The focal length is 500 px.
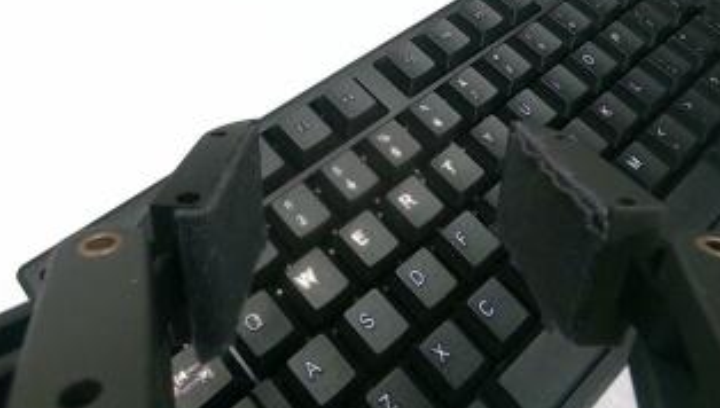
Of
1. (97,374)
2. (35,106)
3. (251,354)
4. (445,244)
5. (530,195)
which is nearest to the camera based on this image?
(97,374)

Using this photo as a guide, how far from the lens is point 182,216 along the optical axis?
0.076 metres

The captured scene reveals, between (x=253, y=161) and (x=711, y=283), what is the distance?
3.16 inches

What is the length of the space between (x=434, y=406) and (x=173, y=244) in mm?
80

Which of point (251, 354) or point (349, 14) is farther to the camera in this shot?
point (349, 14)

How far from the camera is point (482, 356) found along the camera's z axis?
0.131 metres

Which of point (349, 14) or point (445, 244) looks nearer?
point (445, 244)

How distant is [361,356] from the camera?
0.424ft

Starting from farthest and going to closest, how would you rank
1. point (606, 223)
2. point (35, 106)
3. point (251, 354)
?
1. point (35, 106)
2. point (251, 354)
3. point (606, 223)

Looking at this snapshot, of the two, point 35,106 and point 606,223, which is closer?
point 606,223

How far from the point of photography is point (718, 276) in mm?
67

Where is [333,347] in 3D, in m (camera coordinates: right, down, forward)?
(-0.007, 0.037, 0.128)

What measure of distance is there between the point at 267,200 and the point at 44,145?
0.085 meters

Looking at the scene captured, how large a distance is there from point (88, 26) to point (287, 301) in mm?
145

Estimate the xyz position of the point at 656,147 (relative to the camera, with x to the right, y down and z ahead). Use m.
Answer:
(0.101, -0.019, 0.172)

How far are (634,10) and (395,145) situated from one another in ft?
0.400

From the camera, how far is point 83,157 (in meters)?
0.166

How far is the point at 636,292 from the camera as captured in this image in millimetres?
76

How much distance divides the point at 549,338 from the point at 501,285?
0.061ft

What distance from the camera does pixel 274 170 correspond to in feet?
0.487

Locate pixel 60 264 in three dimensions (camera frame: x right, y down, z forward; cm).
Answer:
(-4.3, 0.9, 7.0)

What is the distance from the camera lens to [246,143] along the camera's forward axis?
0.100m

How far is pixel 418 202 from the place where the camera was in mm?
149
